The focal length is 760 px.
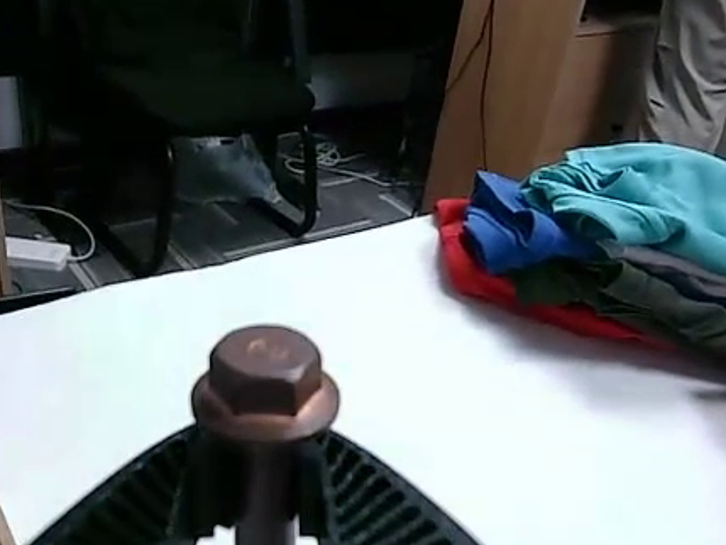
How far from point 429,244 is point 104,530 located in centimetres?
46.8

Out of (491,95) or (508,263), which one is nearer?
(508,263)

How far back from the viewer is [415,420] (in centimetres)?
39.0

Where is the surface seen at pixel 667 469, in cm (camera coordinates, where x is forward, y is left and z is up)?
(38.4, -14.8, -9.7)

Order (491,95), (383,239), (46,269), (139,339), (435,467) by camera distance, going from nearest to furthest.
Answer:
(435,467)
(139,339)
(383,239)
(46,269)
(491,95)

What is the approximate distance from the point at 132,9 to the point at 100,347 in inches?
60.31

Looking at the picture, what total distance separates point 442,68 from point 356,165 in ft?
1.339

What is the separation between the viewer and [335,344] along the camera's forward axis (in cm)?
43.5

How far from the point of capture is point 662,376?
1.482ft

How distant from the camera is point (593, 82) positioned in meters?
1.881

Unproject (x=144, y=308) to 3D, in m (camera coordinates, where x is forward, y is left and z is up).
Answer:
(0.435, 0.127, -0.021)

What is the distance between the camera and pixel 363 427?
37.9 cm

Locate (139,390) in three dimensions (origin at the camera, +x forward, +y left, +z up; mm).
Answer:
(378, 113, -60)

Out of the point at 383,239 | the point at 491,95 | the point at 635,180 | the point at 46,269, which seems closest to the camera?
the point at 635,180

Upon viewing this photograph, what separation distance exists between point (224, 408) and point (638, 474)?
1.023 feet

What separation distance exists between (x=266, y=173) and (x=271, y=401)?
2.232 m

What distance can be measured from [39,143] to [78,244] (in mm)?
286

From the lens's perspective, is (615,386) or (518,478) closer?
(518,478)

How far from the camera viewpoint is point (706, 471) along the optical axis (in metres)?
0.386

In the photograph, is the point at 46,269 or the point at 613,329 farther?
the point at 46,269

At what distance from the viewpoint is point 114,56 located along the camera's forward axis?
67.13 inches

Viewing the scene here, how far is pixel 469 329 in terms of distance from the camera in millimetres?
468

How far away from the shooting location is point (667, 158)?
540mm
